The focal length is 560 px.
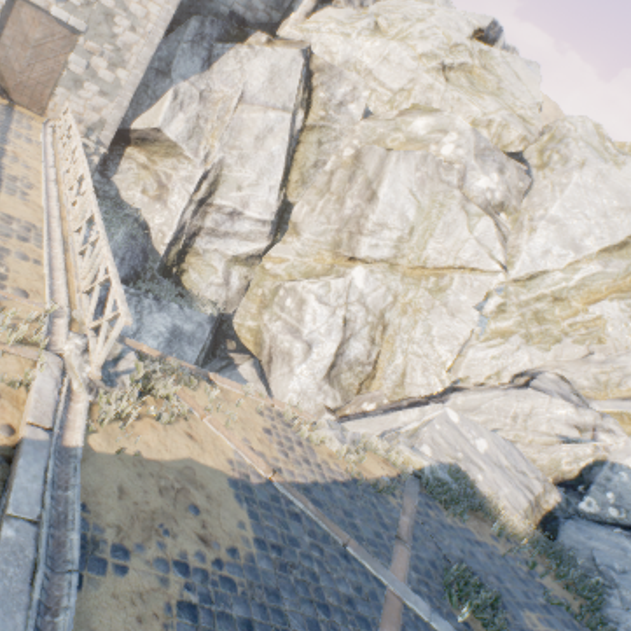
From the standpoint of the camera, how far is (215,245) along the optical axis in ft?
81.6

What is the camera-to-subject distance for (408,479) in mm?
12276

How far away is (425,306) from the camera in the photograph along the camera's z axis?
2271 cm

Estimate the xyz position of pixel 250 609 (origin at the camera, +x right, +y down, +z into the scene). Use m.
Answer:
(-0.80, 3.30, 6.75)

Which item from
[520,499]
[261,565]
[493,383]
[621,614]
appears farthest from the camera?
[493,383]

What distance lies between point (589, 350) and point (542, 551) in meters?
10.7

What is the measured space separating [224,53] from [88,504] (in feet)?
78.8

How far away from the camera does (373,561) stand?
29.5 ft

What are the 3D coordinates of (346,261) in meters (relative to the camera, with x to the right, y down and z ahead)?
(1.19, -2.38, 23.90)

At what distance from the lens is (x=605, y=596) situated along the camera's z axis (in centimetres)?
1264

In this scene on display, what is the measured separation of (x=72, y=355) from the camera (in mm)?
8200

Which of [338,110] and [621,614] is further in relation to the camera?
[338,110]

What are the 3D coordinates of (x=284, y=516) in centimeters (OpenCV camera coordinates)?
(-53, 290, 862)

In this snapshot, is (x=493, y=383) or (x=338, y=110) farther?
(x=338, y=110)

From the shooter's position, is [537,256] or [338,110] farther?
[338,110]

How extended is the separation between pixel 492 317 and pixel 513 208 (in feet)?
16.8

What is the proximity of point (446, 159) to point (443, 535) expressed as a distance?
57.7 feet

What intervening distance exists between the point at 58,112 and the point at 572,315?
2192 centimetres

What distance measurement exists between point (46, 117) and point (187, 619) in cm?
2201

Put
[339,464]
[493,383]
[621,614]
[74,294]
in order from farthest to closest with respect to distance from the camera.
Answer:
[493,383] → [621,614] → [339,464] → [74,294]

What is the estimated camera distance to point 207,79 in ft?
82.1

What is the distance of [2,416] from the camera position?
6902mm

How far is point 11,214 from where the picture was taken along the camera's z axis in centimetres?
1157
